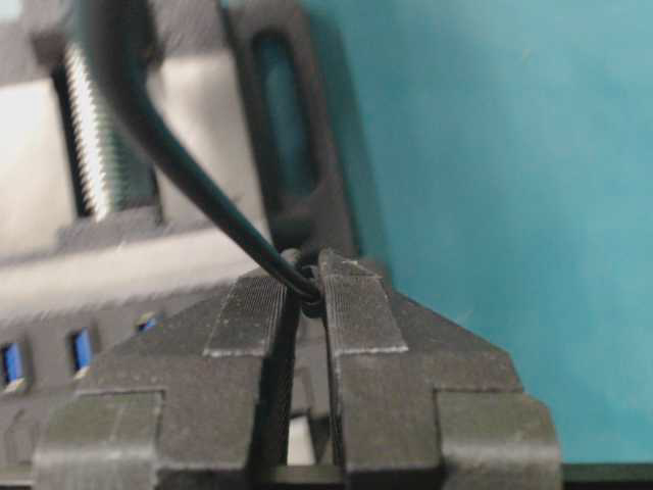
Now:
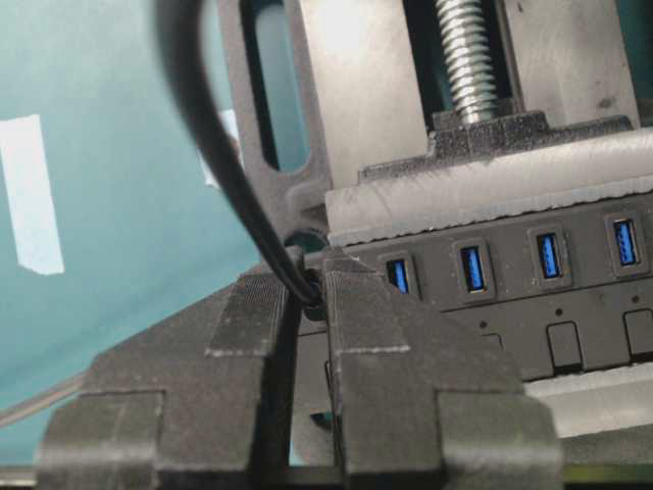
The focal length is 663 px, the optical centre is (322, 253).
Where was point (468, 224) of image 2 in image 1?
[76, 313]
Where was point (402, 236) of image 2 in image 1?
[20, 323]
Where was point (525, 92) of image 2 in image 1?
[164, 190]
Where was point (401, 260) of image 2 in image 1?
[14, 346]
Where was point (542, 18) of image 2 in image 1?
[180, 126]
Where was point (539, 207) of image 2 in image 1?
[143, 295]
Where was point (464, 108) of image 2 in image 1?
[93, 209]
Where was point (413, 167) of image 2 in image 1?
[35, 259]
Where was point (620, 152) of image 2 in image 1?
[213, 246]
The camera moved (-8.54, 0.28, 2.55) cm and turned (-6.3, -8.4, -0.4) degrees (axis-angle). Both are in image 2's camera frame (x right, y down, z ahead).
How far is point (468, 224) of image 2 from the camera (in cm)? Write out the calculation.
In image 1: (76, 313)
Lens distortion: small
With the camera's turn undone = (76, 313) rotated by (6.3, 8.4, 0.4) degrees = (182, 238)
Shift in x = 182 - 468 = -286 px
Pixels from centre = 182 - 322 = -140 px
Depth = (focal length * move right - pixels from centre * move ahead) / shift = (663 * (-8.54) - (-140) * 2.55) / (-286) = (-5662.02 - (-357)) / (-286) = -5305.02 / (-286) = 18.5 cm
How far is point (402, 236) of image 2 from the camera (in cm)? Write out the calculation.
In image 1: (20, 323)
Lens distortion: small
With the camera's turn undone = (20, 323) rotated by (6.3, 8.4, 0.4) degrees = (132, 246)
Shift in x = 132 - 402 = -270 px
Pixels from centre = 132 - 322 = -190 px
Depth = (focal length * move right - pixels from centre * move ahead) / shift = (663 * (-8.54) - (-190) * 2.55) / (-270) = (-5662.02 - (-484.5)) / (-270) = -5177.52 / (-270) = 19.2 cm
